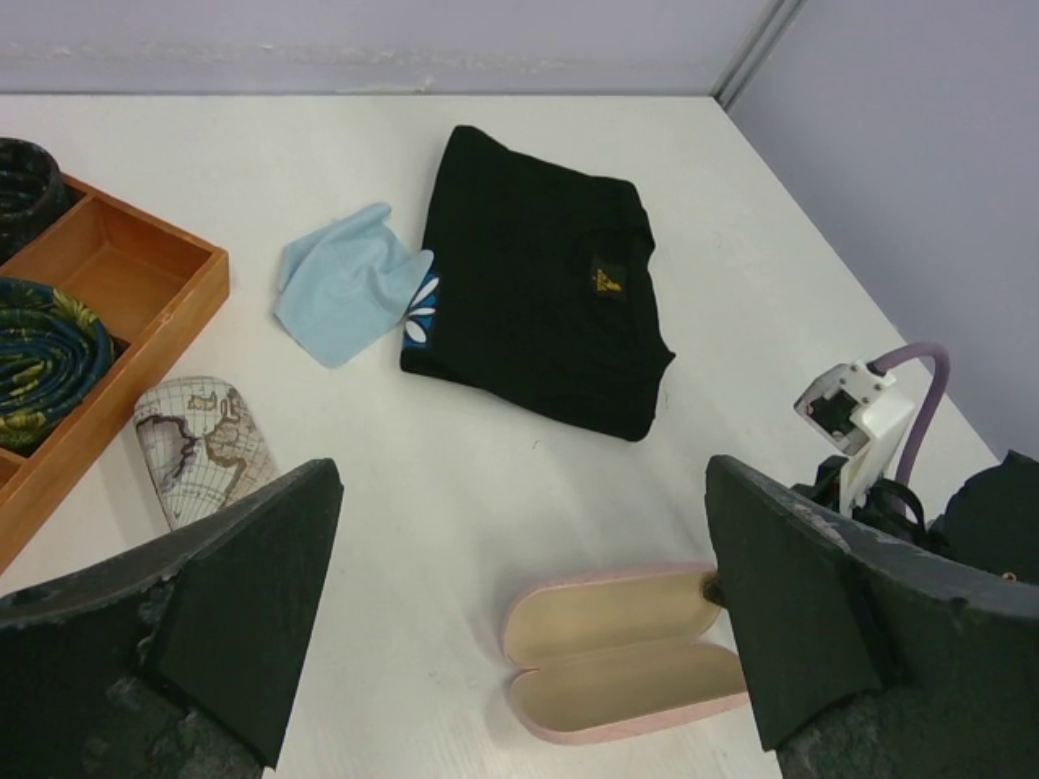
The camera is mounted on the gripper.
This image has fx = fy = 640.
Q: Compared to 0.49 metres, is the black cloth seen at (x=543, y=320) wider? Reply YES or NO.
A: NO
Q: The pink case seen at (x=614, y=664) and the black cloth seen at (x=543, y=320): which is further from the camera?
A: the black cloth
